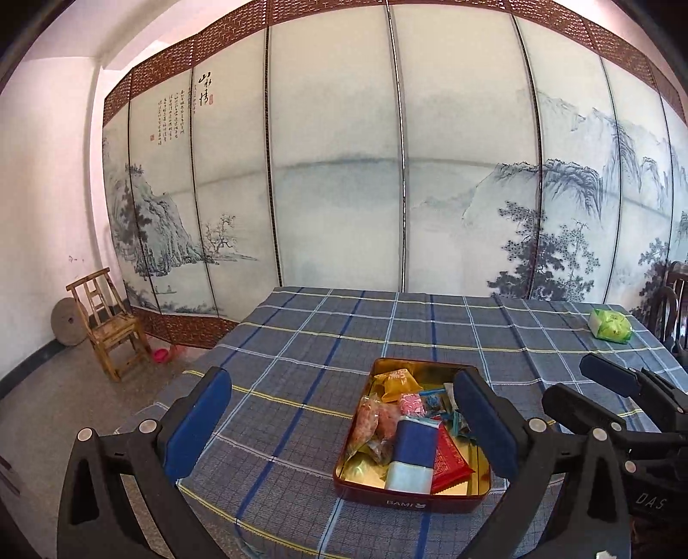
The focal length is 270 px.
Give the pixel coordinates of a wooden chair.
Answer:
(108,323)

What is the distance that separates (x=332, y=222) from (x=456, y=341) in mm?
610

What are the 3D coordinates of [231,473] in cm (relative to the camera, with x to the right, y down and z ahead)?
(-14.7, 24.0, 27.0)

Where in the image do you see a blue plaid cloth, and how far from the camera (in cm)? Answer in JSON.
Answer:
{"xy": [327, 344], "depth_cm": 56.6}

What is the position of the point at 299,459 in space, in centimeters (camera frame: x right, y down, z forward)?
(-5.7, 22.4, 30.1)

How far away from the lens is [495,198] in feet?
2.44

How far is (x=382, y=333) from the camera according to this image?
59.3 centimetres

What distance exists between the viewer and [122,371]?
52.09 inches

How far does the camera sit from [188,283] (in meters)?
1.32

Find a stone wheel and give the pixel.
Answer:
[67, 323]

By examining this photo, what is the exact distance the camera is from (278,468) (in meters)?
0.29

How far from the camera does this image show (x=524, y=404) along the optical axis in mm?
341

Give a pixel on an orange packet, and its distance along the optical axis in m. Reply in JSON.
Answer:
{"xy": [398, 381], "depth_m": 0.398}

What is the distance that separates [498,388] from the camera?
39.0 cm

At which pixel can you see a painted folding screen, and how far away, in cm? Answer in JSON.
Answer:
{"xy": [387, 172], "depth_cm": 82.0}

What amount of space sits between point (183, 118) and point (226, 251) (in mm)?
762

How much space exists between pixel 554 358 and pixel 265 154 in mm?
1125

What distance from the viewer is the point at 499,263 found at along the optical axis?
2.696ft

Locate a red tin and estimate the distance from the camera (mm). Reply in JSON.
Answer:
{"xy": [413, 502], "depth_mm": 207}

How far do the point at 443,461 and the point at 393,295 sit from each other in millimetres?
566

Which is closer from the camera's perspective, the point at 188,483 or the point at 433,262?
the point at 188,483

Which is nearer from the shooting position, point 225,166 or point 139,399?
point 225,166

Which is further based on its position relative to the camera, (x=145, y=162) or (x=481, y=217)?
(x=145, y=162)
